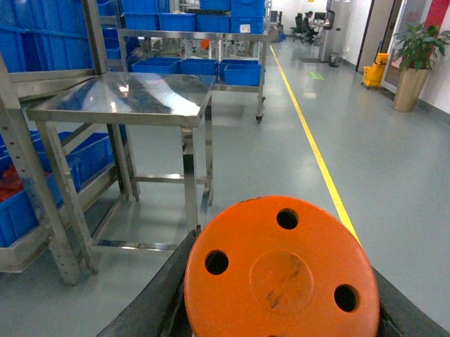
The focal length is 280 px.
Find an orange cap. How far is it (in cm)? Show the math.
Location: (281, 281)
Edge pixels: (186, 266), (370, 266)
Apparent size = 370 - 186 = 184 px
Real size ~ 4.5 cm
Depth = focal length * real size / apparent size = 280 * 4.5 / 184 = 6.8 cm
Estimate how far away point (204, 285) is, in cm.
6.5
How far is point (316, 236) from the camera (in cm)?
6.8
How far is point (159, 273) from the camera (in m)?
0.075
